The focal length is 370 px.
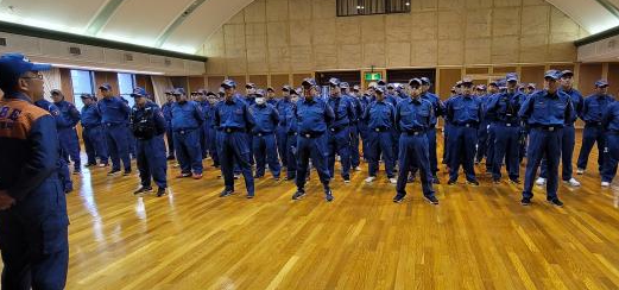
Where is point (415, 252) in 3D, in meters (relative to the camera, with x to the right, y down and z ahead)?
(1.01, 1.02, 3.42)

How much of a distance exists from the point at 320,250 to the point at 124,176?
6099 mm

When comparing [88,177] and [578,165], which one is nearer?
[578,165]

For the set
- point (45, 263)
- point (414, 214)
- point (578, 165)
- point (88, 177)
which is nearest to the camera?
point (45, 263)

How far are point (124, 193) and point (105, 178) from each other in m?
1.75

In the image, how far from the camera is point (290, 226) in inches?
174

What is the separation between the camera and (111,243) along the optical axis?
418cm

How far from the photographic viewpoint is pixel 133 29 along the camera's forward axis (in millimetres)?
14268

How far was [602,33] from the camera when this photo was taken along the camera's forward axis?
1152cm

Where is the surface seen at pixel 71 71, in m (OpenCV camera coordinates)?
(-8.09, -2.49, 13.98)

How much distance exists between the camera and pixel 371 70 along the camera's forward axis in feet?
52.4

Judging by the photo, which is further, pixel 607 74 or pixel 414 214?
pixel 607 74

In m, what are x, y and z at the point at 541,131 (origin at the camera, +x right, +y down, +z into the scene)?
(3.11, -0.18, 4.70)

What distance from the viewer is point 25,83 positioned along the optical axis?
244 cm

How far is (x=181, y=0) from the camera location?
14801 mm

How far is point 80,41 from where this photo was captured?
12.2 m

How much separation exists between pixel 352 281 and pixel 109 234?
2.99 meters

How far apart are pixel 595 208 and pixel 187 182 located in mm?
6719

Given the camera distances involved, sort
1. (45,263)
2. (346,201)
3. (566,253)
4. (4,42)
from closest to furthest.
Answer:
(45,263), (566,253), (346,201), (4,42)

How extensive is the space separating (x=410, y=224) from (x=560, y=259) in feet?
5.20

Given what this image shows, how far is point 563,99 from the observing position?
15.3ft

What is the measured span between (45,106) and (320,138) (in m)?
3.80

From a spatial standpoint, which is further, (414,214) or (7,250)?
(414,214)
